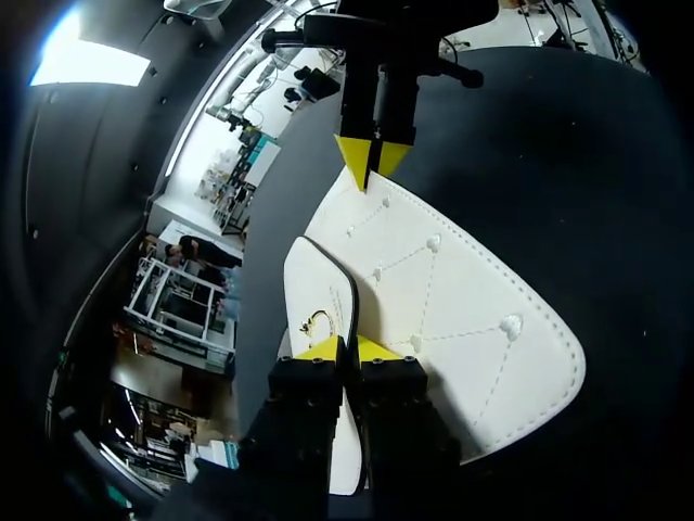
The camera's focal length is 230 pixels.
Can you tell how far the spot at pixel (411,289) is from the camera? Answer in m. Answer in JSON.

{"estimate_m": 0.11}

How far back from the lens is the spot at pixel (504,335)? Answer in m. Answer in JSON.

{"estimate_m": 0.06}

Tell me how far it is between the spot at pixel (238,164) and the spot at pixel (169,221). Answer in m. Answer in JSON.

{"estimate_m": 2.21}

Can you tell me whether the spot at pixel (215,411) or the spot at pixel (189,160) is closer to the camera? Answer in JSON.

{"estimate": "spot at pixel (215,411)"}

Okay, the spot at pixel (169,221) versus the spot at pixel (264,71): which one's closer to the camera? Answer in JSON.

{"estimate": "spot at pixel (264,71)"}

